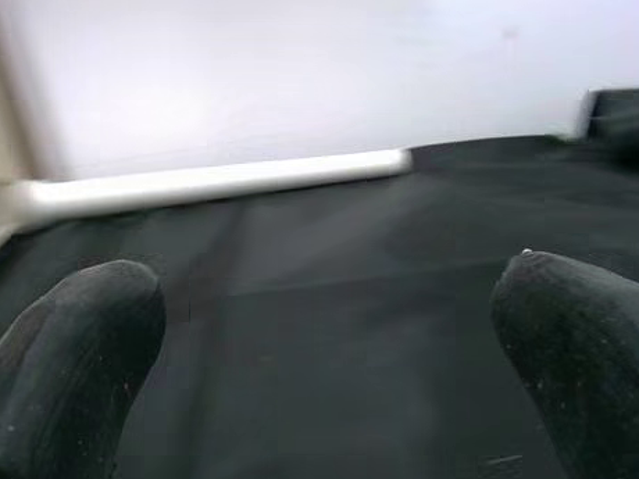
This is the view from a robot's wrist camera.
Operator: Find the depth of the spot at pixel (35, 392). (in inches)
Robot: Approx. 2.3 in
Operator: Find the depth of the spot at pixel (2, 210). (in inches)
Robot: Approx. 19.0 in
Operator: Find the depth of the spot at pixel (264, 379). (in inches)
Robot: Approx. 11.1 in
